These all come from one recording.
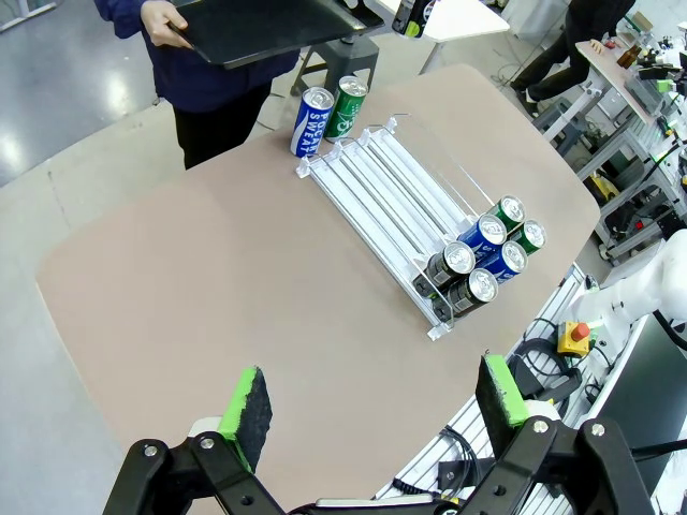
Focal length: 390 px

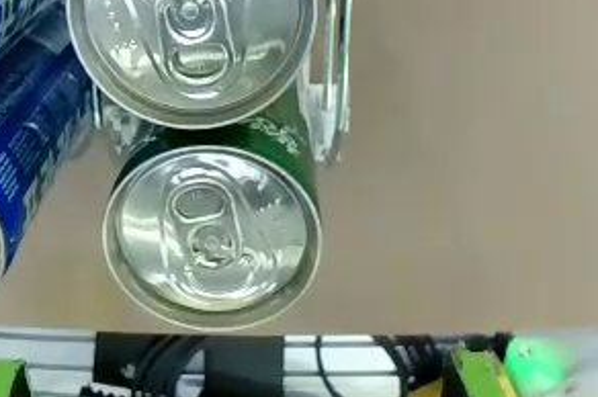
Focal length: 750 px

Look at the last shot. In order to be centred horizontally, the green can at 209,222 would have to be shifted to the right.
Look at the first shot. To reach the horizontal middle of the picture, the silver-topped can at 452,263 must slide left.
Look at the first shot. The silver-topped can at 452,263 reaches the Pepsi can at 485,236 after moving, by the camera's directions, 5.7 cm to the right, 4.0 cm up and 1.5 cm forward.
